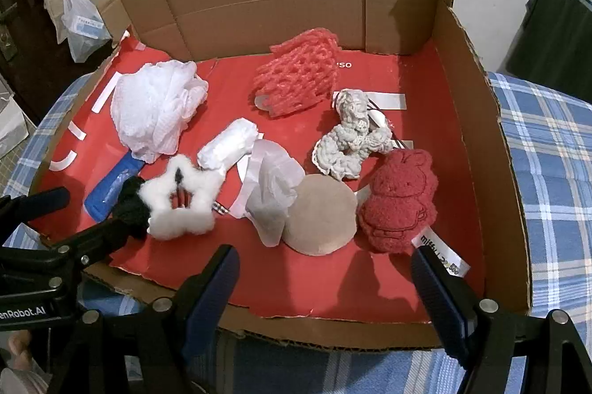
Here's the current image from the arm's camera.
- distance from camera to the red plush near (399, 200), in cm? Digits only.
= 14.6
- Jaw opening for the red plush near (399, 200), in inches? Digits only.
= 1.6
